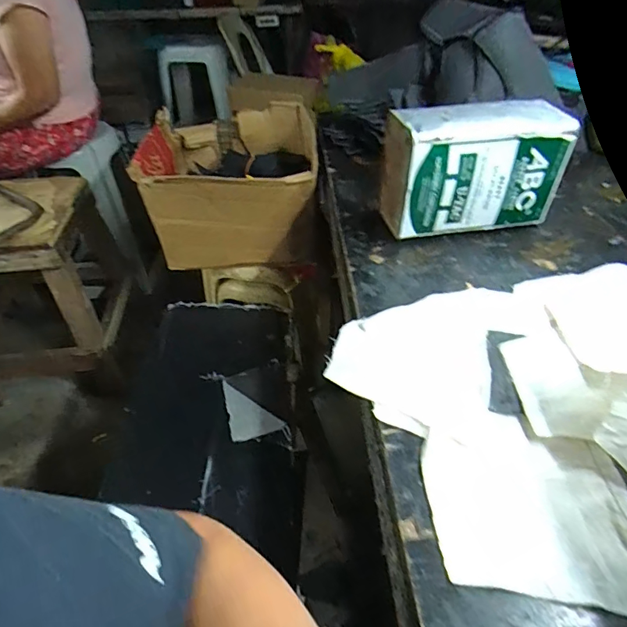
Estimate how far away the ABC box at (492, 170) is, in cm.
64.5
